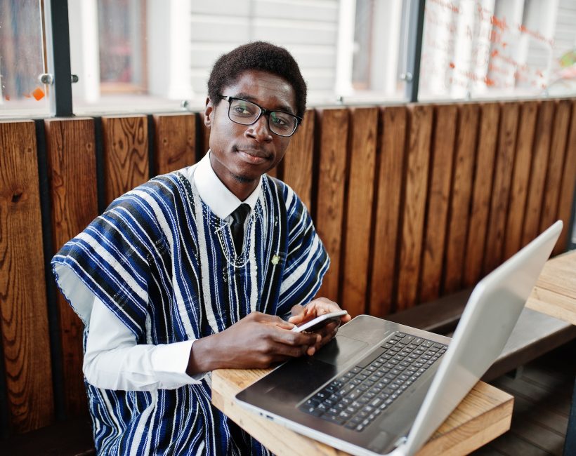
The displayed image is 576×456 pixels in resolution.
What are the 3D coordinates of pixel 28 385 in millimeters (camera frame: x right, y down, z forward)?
(-857, 521, 2086)

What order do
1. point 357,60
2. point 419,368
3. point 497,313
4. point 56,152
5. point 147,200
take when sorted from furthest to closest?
point 357,60
point 56,152
point 147,200
point 419,368
point 497,313

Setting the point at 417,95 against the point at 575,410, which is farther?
the point at 417,95

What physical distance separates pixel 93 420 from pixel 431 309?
219 cm

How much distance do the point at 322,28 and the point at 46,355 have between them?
189cm

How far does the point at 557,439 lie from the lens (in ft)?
9.23

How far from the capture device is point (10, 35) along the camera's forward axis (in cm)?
201

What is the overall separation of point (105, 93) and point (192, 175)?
784 mm

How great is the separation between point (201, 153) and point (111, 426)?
3.55 ft

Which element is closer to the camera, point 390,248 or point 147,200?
point 147,200

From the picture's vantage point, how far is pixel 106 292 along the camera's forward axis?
4.85ft

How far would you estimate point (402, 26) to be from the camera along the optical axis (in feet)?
10.9

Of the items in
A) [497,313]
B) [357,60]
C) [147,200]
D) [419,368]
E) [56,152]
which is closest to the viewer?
[497,313]

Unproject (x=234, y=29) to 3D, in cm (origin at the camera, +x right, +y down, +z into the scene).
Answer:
(-22, -83, 262)

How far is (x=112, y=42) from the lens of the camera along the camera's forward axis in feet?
7.44

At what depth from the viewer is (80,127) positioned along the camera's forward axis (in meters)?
2.02

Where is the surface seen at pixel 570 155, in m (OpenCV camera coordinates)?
(1.95, -0.50, 4.36)

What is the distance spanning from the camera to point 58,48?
2.06 metres

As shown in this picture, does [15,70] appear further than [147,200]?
Yes

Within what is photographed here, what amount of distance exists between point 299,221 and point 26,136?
34.1 inches

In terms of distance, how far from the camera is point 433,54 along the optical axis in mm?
3500

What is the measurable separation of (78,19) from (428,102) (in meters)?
1.92

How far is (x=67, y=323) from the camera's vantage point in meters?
2.13
